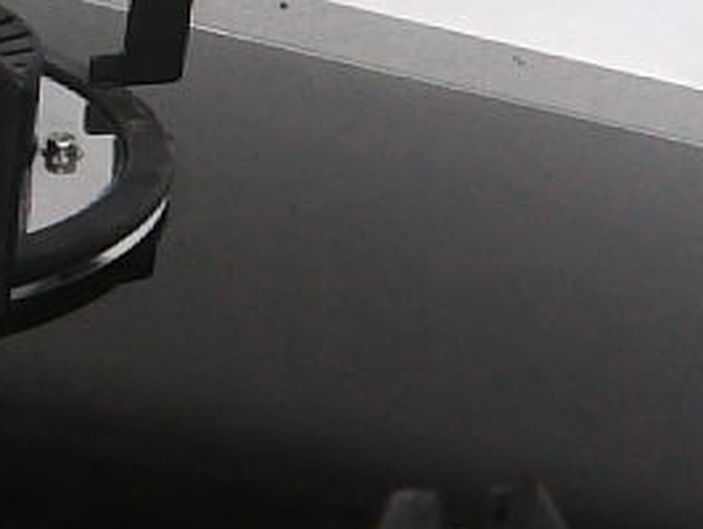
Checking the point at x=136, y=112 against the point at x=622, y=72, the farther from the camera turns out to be the point at x=622, y=72.
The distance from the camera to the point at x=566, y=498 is 270 mm.
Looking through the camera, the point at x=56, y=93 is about 389 mm away.
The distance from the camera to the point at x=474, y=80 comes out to 503 mm.
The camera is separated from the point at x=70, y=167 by 351 mm.
